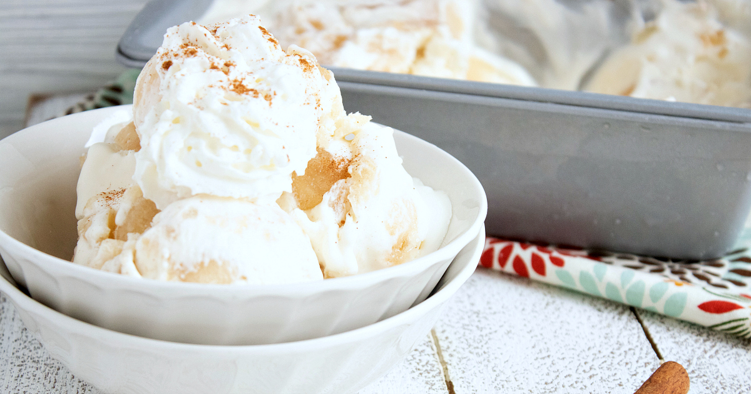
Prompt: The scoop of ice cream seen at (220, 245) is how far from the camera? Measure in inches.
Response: 9in

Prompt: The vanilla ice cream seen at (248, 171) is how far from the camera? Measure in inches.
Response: 9in

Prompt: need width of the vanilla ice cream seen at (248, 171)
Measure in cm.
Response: 11cm

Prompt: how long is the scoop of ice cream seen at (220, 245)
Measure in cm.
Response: 5cm

